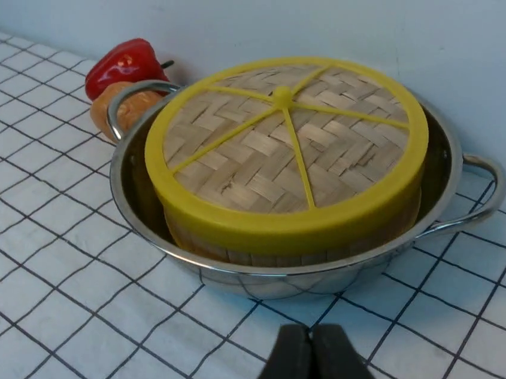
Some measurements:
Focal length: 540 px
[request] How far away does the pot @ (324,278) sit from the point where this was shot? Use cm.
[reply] Approx. 36.6 cm.
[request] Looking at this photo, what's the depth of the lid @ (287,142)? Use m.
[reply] Approx. 0.389 m.
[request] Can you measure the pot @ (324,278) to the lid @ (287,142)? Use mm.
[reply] Approx. 102 mm.
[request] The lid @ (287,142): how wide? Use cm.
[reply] Approx. 20.5 cm.
